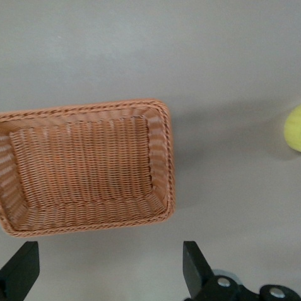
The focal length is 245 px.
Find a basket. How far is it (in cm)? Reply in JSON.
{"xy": [74, 167], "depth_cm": 50.6}
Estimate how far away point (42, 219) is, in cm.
50.1
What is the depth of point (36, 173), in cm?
50.4
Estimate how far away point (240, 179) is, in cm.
53.6
